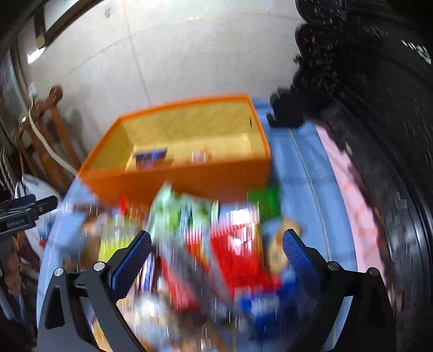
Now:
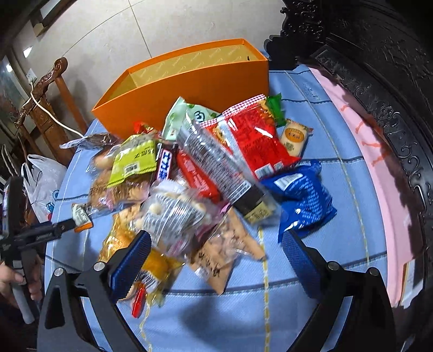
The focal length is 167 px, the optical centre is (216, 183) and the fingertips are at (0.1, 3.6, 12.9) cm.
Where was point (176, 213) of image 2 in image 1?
[157, 332]
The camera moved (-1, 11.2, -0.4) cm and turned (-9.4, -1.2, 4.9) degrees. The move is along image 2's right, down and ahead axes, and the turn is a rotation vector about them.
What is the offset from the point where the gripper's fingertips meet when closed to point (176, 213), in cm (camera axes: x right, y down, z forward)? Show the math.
Match in image 1: (157, 332)
Lens distortion: too large to triangulate
Estimated depth ≈ 14.1 cm
Right of the camera = (x - centre x) * depth / focal length = (176 - 216) * 14.1 / 167 = -3.4 cm
Down from the camera = (y - centre y) * depth / focal length = (213 - 183) * 14.1 / 167 = 2.5 cm
From the fingertips = (right, down, depth) - fingertips = (-3.4, 2.5, 14.1) - (0.1, 3.6, 12.9) = (-3.5, -1.1, 1.2) cm
Is that point where the fingertips would close? maybe
